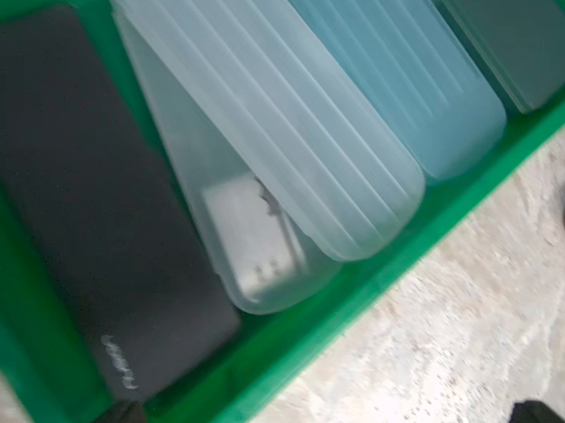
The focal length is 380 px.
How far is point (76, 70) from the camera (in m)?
0.201
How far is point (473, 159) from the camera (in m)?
0.256
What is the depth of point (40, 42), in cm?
19.9
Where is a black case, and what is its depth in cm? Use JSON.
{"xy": [85, 179], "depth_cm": 19.5}
